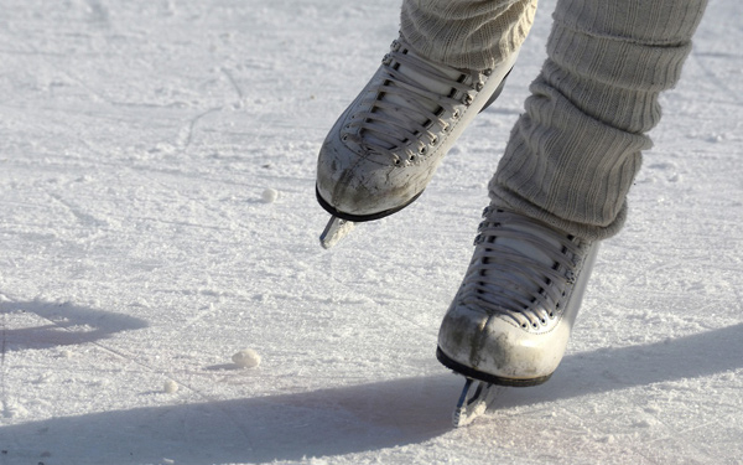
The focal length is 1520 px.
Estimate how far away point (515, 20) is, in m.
1.293
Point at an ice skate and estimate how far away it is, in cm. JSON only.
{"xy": [514, 301], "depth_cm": 118.2}
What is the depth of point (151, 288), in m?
1.395
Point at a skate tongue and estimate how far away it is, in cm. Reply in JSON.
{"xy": [410, 98], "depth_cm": 129.3}
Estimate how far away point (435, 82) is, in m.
1.296
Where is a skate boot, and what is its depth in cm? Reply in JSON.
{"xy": [398, 133], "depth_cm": 128.7}
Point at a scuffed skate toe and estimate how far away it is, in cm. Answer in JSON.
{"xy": [494, 349], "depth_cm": 114.9}
